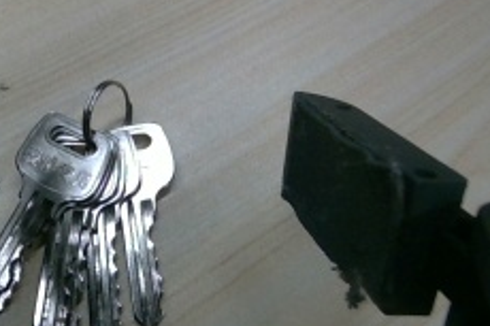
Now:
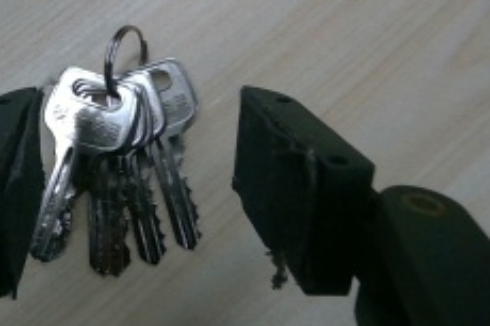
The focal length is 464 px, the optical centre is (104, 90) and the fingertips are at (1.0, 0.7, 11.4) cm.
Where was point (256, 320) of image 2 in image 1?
out of view
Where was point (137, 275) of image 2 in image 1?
out of view
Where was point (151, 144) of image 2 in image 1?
[121, 203]
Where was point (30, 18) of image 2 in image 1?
[25, 70]
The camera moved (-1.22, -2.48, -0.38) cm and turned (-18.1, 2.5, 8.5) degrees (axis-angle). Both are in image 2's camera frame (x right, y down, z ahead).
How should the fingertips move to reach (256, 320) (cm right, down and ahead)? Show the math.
Match in image 1: out of view, so can't triangulate
Depth ≈ 12.1 cm
Right of the camera = (x − centre x) × depth ÷ focal length = (256 − 104) × 12.1 ÷ 464 = 4.0 cm
Down from the camera = (y − centre y) × depth ÷ focal length = (320 − 90) × 12.1 ÷ 464 = 6.0 cm
Offset = (right, down, depth) − fingertips = (4.0, 6.0, 12.1) − (1.0, 0.7, 11.4) = (3.0, 5.3, 0.7) cm
Between the fingers? no
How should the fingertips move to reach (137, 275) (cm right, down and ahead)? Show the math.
Match in image 1: out of view, so can't triangulate
Depth ≈ 12.5 cm
Right of the camera = (x − centre x) × depth ÷ focal length = (137 − 104) × 12.5 ÷ 464 = 0.9 cm
Down from the camera = (y − centre y) × depth ÷ focal length = (275 − 90) × 12.5 ÷ 464 = 5.0 cm
Offset = (right, down, depth) − fingertips = (0.9, 5.0, 12.5) − (1.0, 0.7, 11.4) = (-0.1, 4.3, 1.1) cm
Between the fingers? no
